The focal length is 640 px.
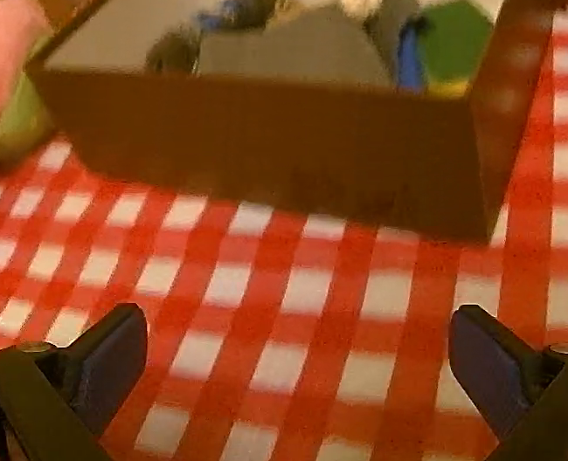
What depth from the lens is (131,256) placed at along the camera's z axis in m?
0.47

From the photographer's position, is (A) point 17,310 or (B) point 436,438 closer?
(B) point 436,438

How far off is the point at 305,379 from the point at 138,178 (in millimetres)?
226

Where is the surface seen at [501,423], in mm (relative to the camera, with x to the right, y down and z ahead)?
(36, 33, 103)

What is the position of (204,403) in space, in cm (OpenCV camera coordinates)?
(-4.5, 10.1, 36.7)

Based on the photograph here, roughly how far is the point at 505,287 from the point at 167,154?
0.24m

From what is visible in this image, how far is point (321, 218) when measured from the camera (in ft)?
1.41

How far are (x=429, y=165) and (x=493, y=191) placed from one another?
0.05 meters

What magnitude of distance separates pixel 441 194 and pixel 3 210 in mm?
389

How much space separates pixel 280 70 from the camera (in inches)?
19.01

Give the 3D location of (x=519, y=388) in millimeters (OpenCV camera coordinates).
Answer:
(36, 25, 96)

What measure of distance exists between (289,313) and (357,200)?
3.15 inches

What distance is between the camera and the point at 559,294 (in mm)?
340

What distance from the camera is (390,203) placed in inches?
15.05

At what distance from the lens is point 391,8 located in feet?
1.47

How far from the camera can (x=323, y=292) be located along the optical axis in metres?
0.40

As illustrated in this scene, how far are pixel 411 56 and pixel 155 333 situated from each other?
25.8cm

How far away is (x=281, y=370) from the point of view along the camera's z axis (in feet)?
1.21

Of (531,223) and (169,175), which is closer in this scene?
(531,223)

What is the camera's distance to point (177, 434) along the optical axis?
0.36 m

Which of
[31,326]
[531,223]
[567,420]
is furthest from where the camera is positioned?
[31,326]

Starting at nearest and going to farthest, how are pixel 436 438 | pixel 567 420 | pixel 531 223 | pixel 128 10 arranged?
pixel 567 420
pixel 436 438
pixel 531 223
pixel 128 10

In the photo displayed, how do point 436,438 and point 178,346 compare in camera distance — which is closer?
point 436,438
